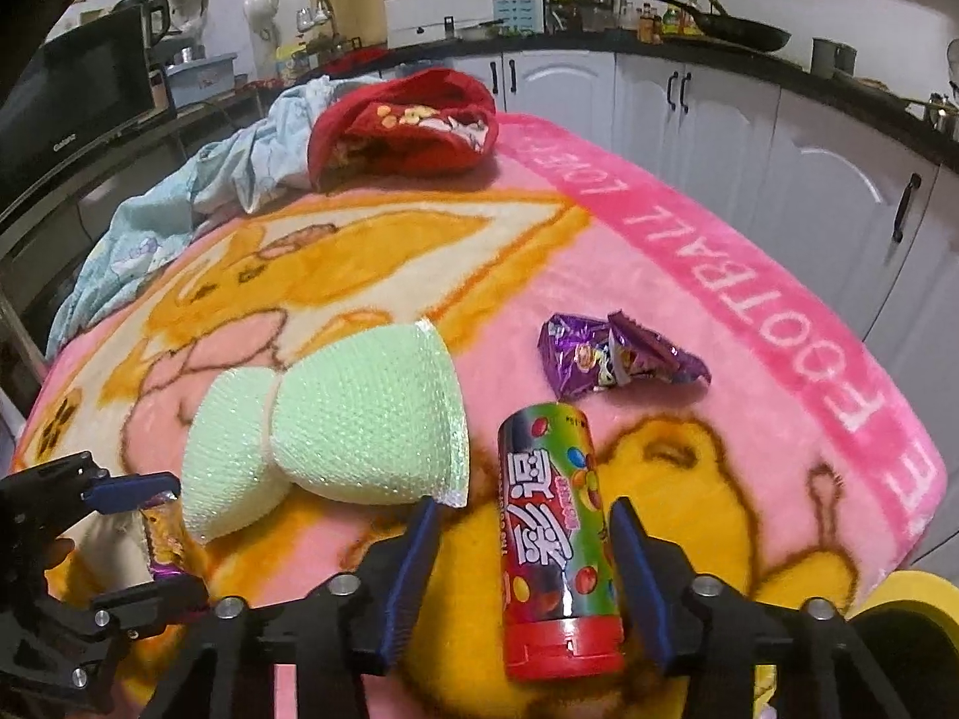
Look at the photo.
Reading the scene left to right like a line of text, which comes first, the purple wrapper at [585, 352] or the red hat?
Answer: the red hat
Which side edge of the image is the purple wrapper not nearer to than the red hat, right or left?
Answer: left
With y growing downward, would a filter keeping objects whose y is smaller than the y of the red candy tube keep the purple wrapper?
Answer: yes
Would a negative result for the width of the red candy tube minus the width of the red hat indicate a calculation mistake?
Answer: no
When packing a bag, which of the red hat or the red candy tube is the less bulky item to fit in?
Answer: the red candy tube
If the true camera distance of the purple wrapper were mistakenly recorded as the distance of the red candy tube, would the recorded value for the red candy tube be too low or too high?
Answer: too high
